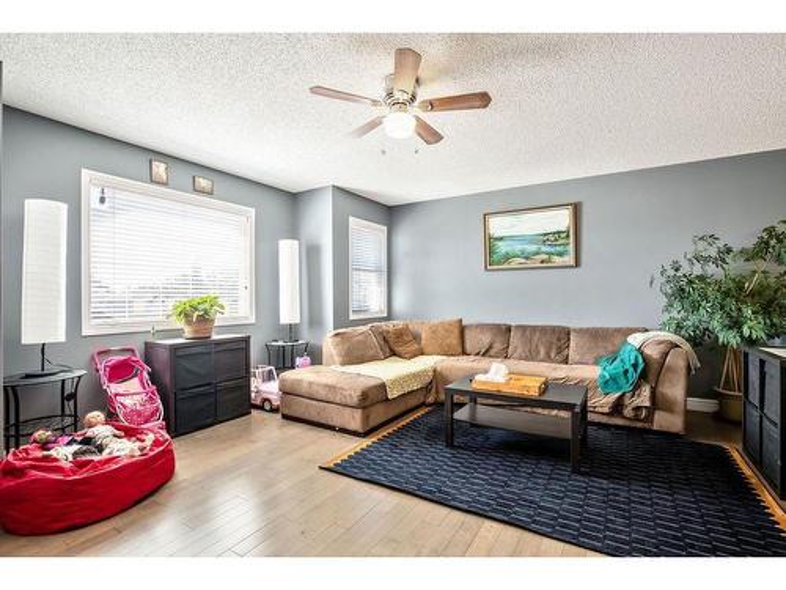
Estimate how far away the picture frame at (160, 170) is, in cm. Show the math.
Opposite edges: (159, 160), (159, 184)
True span ≈ 22.4 cm
Span in pixels = 184 − 160 = 24 px
Focal length ≈ 360 px
Depth = focal length × true span ÷ span in pixels = 360 × 22.4 ÷ 24 = 336.0 cm
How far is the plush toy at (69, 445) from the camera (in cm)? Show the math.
Opposite edges: (31, 441), (99, 451)
True span ≈ 40.3 cm
Span in pixels = √((99 − 31)² + (451 − 441)²) = 69 px
Depth = focal length × true span ÷ span in pixels = 360 × 40.3 ÷ 69 = 210.3 cm
